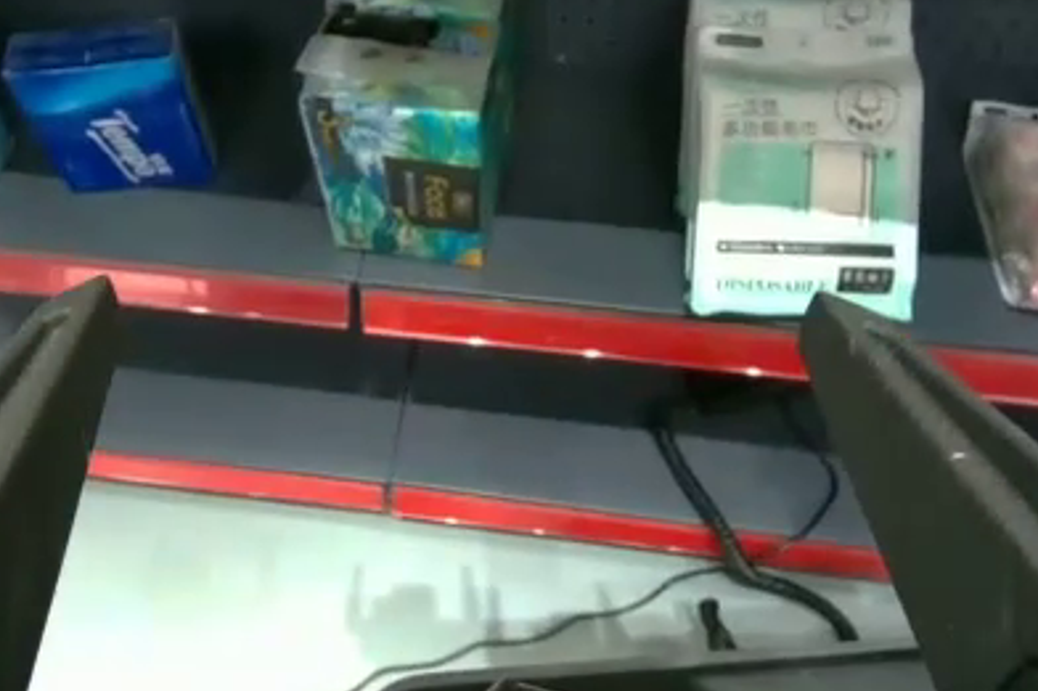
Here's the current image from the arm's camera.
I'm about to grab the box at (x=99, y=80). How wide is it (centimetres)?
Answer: 14.5
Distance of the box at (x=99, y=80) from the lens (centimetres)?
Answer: 71.1
